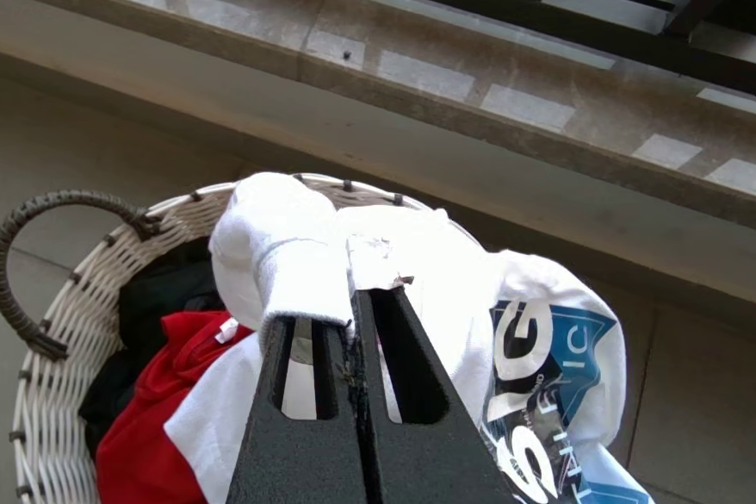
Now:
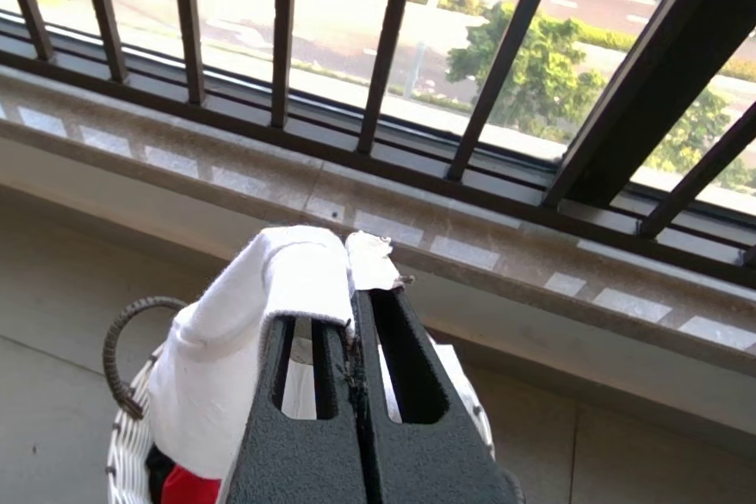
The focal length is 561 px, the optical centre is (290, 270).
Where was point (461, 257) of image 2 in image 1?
[527, 116]
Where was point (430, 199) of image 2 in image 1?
[487, 30]
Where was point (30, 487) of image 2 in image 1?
out of view
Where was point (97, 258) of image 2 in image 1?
[56, 123]
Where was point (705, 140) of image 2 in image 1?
out of view
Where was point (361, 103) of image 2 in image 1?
out of view
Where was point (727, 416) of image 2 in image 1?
out of view
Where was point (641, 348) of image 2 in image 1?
out of view
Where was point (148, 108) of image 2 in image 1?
out of view
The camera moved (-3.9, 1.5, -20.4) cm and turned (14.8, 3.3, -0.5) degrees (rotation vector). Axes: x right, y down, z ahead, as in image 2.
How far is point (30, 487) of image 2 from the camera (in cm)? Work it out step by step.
Same point in image 1: out of view, so can't triangulate
Depth by eye ≈ 83.2 cm
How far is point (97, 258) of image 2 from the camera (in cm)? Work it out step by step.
Same point in image 1: (56, 123)
Lens distortion: small
With the camera's turn undone = (56, 123) rotated by (-14.8, -3.3, 0.5) degrees = (26, 267)
Parallax in x = 26 − 97 = -71 px
Pixels from centre = 26 − 290 = -264 px
Depth = (focal length × move right − pixels from centre × move ahead) / parallax = (561 × (-3.9) − (-264) × (-20.4)) / (-71) = (-2187.9 − 5385.6) / (-71) = -7573.5 / (-71) = 106.7 cm
